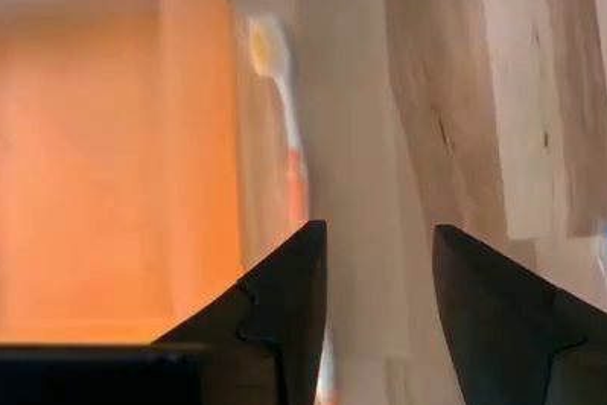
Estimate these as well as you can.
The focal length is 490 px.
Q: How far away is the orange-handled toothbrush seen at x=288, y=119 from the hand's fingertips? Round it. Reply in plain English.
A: The orange-handled toothbrush seen at x=288, y=119 lies roughly 14 centimeters from the fingertips.
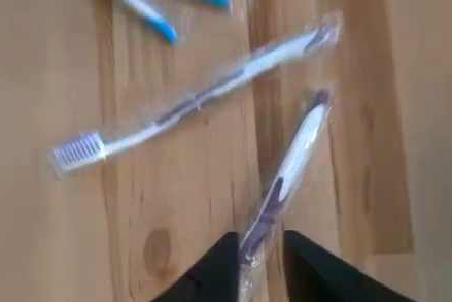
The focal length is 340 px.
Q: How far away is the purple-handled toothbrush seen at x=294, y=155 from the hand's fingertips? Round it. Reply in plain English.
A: The purple-handled toothbrush seen at x=294, y=155 lies roughly 10 centimeters from the fingertips.
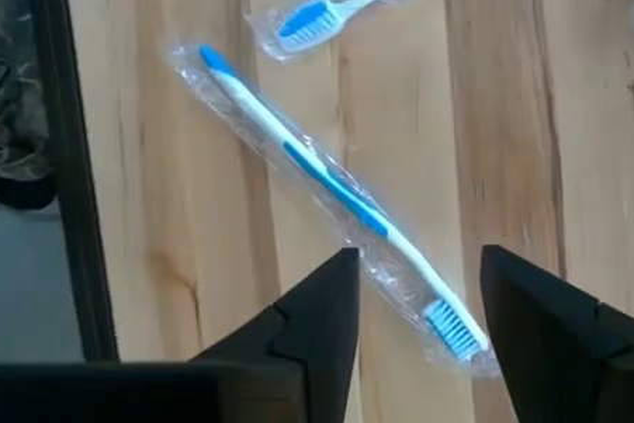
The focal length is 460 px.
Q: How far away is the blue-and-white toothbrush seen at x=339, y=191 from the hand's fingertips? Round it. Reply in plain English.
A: The blue-and-white toothbrush seen at x=339, y=191 lies roughly 9 centimeters from the fingertips.
